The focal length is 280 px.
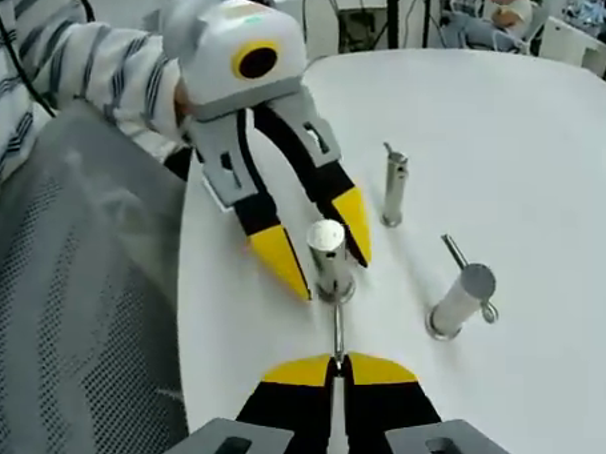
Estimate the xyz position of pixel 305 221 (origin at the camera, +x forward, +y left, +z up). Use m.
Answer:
(0.232, -0.002, 0.004)

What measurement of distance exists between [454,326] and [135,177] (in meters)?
0.30

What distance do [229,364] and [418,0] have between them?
216.1 cm

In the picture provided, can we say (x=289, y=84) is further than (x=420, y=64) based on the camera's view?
No

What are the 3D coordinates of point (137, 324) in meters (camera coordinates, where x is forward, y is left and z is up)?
(0.195, 0.138, -0.078)

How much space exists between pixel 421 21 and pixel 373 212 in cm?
200.5

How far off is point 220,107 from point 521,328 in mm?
247

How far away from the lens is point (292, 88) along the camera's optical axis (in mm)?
173

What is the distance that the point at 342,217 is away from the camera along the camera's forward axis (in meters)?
0.17

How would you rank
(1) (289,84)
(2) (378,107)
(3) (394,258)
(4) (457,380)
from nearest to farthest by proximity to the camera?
(4) (457,380), (1) (289,84), (3) (394,258), (2) (378,107)

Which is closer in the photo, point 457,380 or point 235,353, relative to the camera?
point 457,380

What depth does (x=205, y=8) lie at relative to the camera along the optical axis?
115mm

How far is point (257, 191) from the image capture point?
0.16 metres

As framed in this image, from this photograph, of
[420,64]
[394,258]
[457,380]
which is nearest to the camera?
[457,380]

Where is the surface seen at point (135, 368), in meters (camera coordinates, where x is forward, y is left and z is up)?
(0.174, 0.135, -0.109)

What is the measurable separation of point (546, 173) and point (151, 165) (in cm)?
43.2

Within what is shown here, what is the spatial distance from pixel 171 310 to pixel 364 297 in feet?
0.55

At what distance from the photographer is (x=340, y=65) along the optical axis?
435 millimetres

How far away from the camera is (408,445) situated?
0.149 feet

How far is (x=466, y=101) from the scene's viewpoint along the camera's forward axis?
1.051 feet

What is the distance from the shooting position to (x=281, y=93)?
0.17 m

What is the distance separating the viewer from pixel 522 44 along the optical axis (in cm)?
118.9

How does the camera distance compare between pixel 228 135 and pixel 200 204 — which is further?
pixel 200 204
